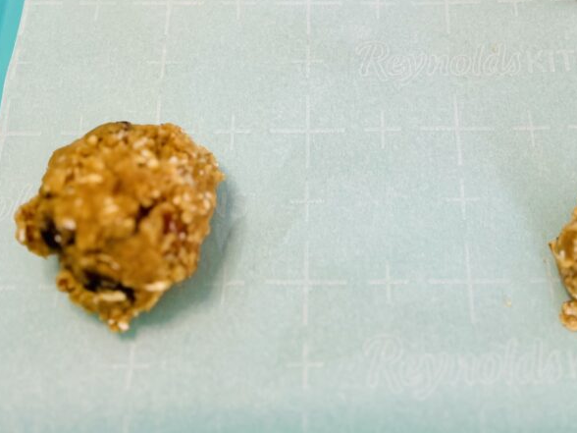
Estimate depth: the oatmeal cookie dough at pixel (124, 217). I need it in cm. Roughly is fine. About 34 cm
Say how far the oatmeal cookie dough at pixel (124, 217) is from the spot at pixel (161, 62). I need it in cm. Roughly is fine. About 7 cm
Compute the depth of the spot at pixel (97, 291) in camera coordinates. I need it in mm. About 352 mm
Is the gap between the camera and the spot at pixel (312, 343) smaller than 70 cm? Yes
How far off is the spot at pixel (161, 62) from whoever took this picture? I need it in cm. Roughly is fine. About 40 cm
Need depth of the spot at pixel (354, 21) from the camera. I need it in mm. About 412 mm
